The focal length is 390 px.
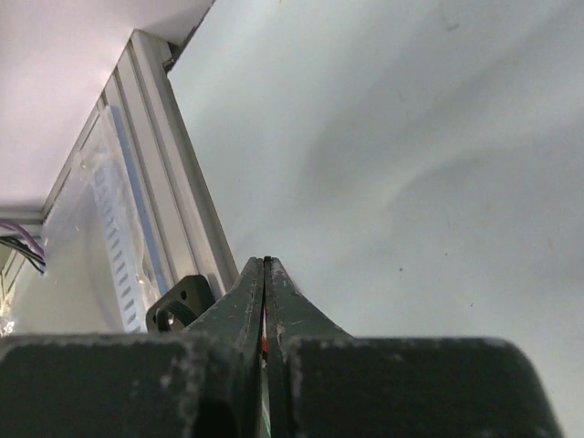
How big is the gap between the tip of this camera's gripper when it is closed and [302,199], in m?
0.055

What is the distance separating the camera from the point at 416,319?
15.4cm

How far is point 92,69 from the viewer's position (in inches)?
13.06

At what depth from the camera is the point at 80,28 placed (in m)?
0.296

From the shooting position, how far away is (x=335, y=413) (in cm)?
3.0

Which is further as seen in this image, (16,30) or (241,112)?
(16,30)

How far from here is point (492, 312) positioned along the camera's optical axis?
0.137 meters

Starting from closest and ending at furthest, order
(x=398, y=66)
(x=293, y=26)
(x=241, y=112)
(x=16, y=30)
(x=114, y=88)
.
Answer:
(x=398, y=66) → (x=293, y=26) → (x=241, y=112) → (x=16, y=30) → (x=114, y=88)

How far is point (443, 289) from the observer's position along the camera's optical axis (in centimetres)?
14.8

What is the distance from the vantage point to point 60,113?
35.9cm

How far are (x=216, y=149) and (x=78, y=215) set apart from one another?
223 millimetres

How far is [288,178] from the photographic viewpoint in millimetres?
199

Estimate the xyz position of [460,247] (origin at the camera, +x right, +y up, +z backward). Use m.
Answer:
(0.060, -0.010, -0.144)

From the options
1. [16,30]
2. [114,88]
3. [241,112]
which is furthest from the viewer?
[114,88]

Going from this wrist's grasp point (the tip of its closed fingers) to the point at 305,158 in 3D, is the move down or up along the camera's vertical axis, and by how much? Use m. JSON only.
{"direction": "up", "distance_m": 0.047}

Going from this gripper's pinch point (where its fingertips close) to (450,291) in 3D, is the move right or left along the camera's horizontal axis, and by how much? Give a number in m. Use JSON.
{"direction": "right", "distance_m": 0.068}

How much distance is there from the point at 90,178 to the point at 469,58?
0.332 metres

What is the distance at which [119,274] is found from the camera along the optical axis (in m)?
0.313

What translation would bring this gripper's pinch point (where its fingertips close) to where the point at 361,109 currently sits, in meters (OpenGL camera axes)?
(0.041, 0.065, -0.024)

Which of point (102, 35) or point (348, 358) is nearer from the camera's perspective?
point (348, 358)

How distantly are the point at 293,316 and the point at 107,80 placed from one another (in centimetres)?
34.4

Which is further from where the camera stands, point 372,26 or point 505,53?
point 372,26

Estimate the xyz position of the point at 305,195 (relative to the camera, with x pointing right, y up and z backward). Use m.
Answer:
(0.006, 0.011, -0.192)

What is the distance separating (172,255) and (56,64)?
197mm

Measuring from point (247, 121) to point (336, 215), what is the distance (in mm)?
81

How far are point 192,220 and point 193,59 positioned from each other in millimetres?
108

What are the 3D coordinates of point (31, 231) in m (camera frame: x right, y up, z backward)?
(-0.314, -0.015, -0.450)
